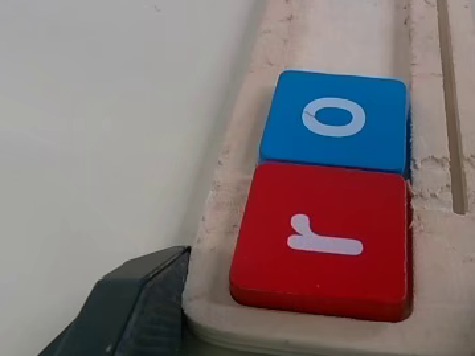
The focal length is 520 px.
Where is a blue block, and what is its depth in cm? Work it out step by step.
Pixel: (330, 119)
Opposite edges: (269, 114), (406, 127)
Size in the image = √((406 − 269)² + (127 − 114)²) = 138 px
Real size ≈ 3.1 cm
Distance = focal length × real size / size in the image = 520 × 3.1 / 138 = 11.7 cm
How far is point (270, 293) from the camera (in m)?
0.090
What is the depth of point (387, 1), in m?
0.170
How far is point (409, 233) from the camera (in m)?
0.104
